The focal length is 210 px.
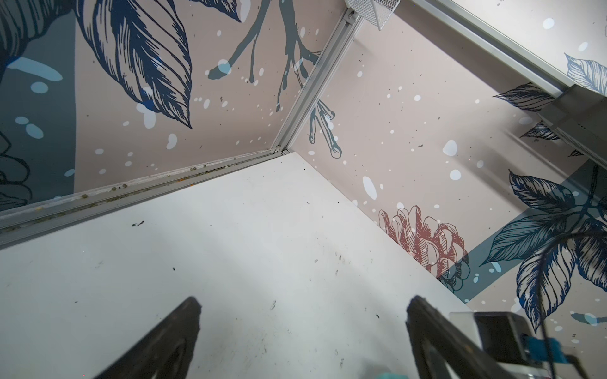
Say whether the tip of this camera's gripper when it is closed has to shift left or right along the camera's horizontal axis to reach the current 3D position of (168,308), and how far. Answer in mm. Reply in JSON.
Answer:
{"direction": "left", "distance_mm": 119}

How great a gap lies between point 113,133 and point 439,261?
70.9cm

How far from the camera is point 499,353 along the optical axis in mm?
161

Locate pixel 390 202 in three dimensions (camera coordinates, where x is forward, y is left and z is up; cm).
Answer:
(57.8, -24.0, -4.5)

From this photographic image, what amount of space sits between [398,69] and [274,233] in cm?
45.2

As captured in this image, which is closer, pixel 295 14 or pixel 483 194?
pixel 295 14

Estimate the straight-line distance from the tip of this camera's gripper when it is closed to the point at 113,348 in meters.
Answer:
0.163

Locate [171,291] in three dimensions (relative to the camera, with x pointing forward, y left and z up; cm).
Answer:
(20.1, 12.3, -9.5)

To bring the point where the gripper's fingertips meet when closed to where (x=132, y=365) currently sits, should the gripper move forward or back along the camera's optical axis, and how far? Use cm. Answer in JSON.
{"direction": "back", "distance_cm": 3.3}

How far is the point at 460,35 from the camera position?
1.449 ft

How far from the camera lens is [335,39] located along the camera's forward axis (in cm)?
50.2

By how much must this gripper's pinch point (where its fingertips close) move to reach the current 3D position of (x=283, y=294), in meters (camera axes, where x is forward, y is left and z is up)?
(0.171, 0.023, -0.077)

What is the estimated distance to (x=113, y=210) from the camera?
22.4cm

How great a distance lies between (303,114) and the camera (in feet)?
1.937

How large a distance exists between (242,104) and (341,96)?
0.907 ft

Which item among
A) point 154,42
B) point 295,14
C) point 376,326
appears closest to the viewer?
point 154,42

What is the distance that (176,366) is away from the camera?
0.263 feet

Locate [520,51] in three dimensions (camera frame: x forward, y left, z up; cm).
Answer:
(38.2, -39.2, 22.4)

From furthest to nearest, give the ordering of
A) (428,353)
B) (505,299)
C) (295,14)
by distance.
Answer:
1. (505,299)
2. (295,14)
3. (428,353)

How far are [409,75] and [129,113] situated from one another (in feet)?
1.768

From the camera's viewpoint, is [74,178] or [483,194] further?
[483,194]

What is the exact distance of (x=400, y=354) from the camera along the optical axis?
299 millimetres

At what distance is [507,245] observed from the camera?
1.642ft

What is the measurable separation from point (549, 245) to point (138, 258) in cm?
75.4

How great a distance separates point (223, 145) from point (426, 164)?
1.572ft

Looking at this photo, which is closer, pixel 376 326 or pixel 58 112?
pixel 58 112

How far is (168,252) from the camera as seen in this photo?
8.86 inches
